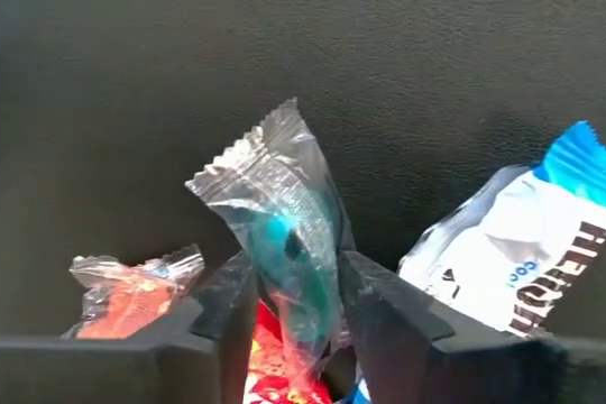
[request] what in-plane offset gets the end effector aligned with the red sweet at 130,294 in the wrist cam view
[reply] Left 0.05 meters, down 0.01 meters.
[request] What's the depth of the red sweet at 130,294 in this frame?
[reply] 0.11 meters.
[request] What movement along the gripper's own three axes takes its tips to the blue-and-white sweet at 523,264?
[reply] Right 0.05 meters, up 0.02 meters, back 0.03 meters.
